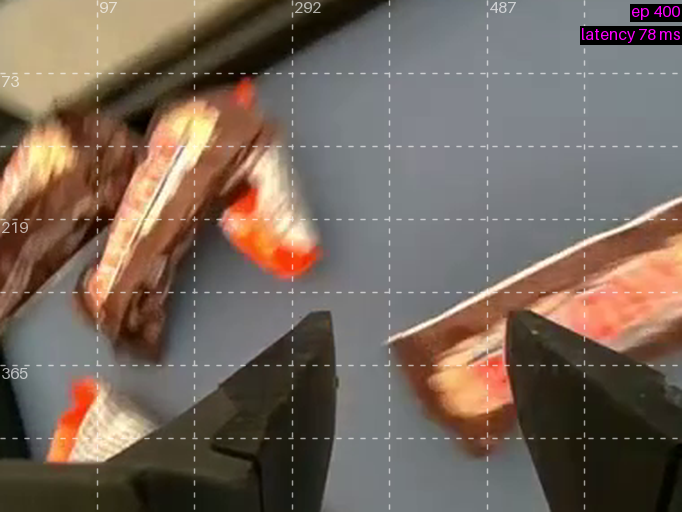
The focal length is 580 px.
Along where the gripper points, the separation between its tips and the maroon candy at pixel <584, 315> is 3 centimeters.
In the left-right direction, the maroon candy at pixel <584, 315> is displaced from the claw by 4 centimeters right.
